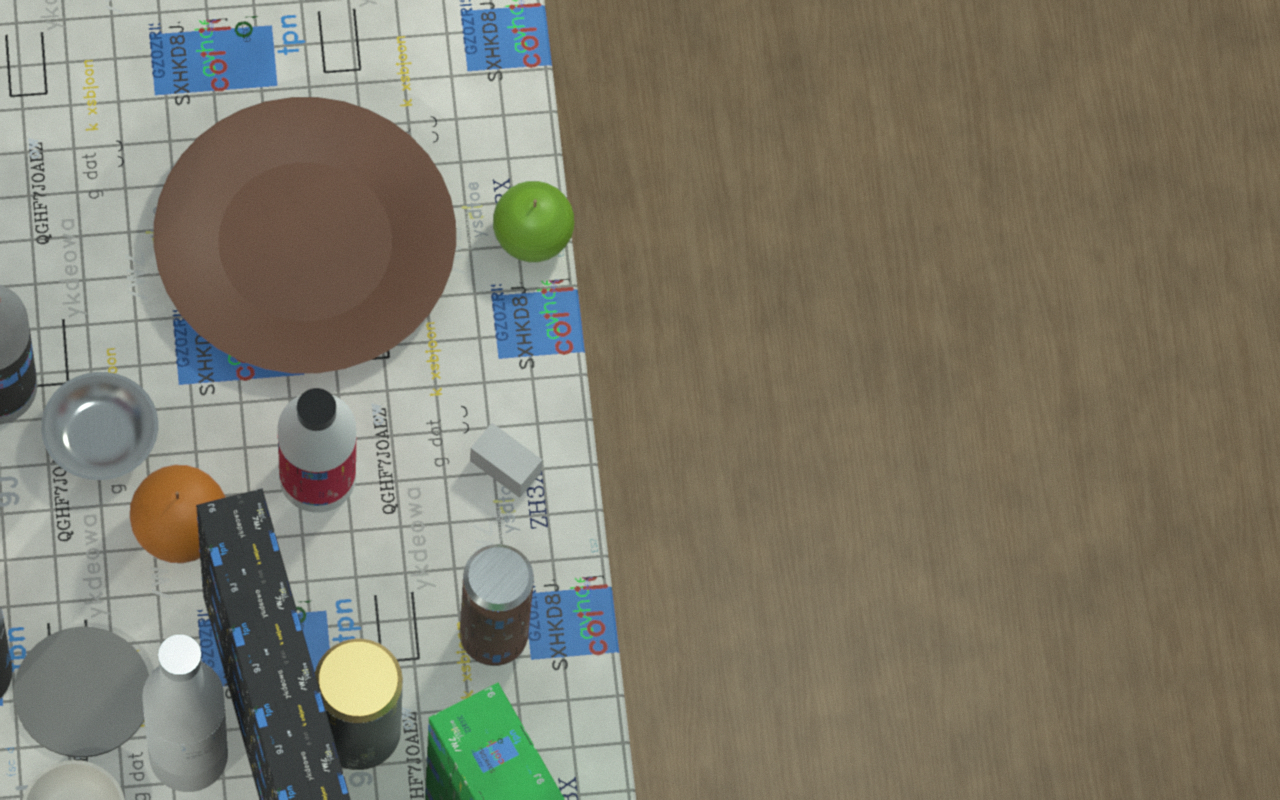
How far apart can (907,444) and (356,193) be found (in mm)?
1085

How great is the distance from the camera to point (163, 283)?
4.04 metres

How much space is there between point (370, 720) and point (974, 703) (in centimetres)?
124.9

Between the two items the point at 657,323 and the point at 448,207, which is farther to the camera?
the point at 657,323

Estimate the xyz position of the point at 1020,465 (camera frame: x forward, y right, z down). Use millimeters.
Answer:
(5035, 373, 64)

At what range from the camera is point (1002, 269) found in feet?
16.77

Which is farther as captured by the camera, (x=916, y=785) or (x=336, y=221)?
(x=916, y=785)

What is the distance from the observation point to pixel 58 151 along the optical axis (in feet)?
13.43

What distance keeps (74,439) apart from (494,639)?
37.8 cm

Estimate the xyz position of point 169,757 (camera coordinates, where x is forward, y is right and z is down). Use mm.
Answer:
(3829, -350, 266)

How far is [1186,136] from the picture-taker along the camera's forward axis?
5.18 metres

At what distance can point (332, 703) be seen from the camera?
380.5 cm

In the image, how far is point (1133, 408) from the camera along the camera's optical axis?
16.614ft

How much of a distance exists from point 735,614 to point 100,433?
1102 mm

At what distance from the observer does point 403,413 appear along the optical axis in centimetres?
402.6

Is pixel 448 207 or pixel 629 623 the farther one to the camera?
pixel 629 623

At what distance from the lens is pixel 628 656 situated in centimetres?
493.9

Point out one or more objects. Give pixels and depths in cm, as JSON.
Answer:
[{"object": "can", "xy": [496, 604], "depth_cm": 382.9}]
